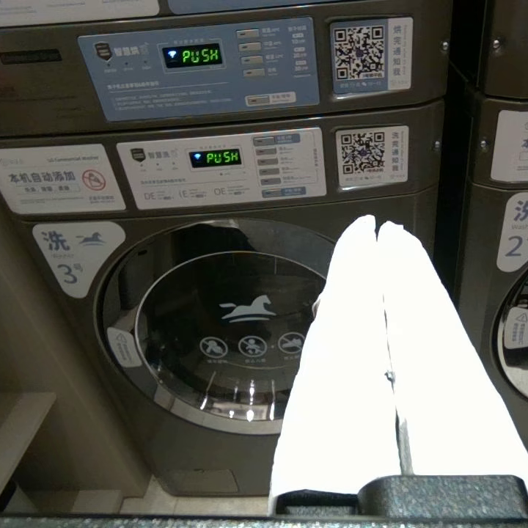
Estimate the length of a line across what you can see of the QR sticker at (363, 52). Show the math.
True span ~ 6.4 cm
Edge pixels: (334, 54), (385, 51)
Apparent span = sqrt((385 - 334)**2 + (54 - 51)**2) = 51 px
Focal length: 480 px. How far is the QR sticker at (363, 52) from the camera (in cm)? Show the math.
Distance from the camera = focal length * true span / apparent span = 480 * 6.4 / 51 = 60.2 cm
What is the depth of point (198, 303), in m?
0.87
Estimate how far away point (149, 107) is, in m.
0.63
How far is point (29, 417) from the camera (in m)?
0.97
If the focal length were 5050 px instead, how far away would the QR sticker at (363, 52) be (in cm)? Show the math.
Distance from the camera = focal length * true span / apparent span = 5050 * 6.4 / 51 = 633.7 cm
